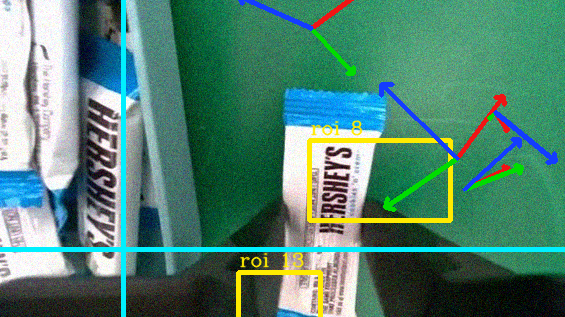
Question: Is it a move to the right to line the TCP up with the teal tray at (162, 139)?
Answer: No

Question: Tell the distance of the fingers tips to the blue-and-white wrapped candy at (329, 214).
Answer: 0.007 m

